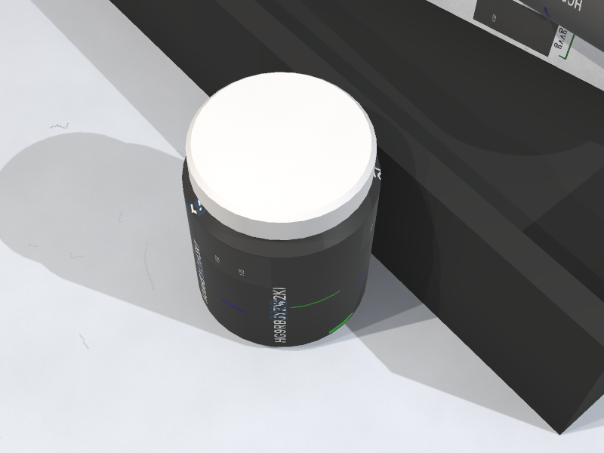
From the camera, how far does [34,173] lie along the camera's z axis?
44.5cm

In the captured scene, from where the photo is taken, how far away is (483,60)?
19.12 inches

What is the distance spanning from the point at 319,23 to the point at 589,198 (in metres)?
0.171

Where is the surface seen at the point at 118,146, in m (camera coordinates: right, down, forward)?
(-0.091, -0.040, 0.455)

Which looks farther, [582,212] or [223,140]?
[582,212]

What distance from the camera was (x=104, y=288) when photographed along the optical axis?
16.18 inches

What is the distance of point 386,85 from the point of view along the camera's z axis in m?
0.475

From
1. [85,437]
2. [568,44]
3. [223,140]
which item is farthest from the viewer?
[568,44]

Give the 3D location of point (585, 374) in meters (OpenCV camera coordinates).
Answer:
(0.103, 0.053, 0.334)

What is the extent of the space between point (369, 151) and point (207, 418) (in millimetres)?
132

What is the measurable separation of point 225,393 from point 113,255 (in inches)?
3.39

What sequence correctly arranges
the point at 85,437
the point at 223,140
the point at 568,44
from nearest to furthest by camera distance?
the point at 223,140, the point at 85,437, the point at 568,44

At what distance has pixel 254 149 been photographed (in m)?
0.330

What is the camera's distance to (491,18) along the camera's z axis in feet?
1.601

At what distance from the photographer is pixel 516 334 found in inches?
14.11

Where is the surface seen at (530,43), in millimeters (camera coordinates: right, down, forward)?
(119, -96, 483)

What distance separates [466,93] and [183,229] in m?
0.162

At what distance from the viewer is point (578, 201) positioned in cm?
43.6

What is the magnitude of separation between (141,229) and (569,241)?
0.198 meters

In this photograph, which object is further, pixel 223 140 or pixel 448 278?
pixel 448 278

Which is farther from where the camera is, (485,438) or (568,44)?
(568,44)

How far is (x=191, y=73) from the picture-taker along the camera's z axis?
475mm

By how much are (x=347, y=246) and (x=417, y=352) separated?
0.080 meters
